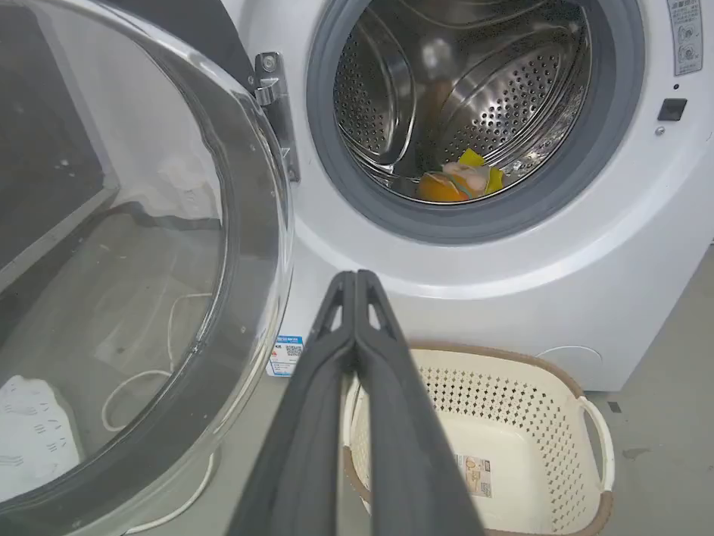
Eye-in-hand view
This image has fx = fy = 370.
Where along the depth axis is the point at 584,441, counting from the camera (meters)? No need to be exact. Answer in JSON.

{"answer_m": 0.45}

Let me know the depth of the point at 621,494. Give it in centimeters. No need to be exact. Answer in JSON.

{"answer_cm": 52}

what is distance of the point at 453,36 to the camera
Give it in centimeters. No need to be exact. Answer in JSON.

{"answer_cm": 65}

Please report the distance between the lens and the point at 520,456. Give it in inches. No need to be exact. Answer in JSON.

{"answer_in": 22}

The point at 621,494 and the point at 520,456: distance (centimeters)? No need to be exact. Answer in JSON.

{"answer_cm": 14}

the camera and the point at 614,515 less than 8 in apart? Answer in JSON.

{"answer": false}

